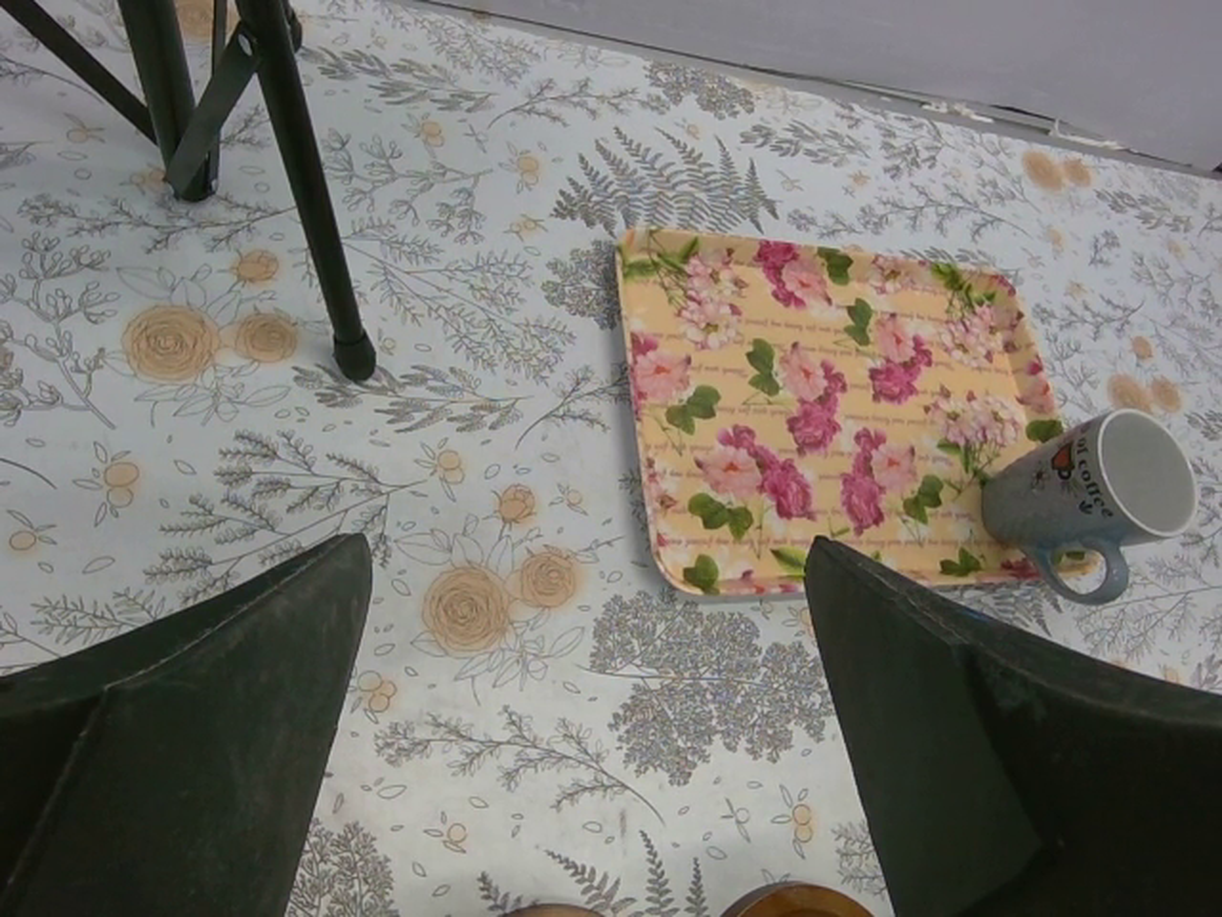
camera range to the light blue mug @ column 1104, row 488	36.4 cm.
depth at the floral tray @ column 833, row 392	44.5 cm.
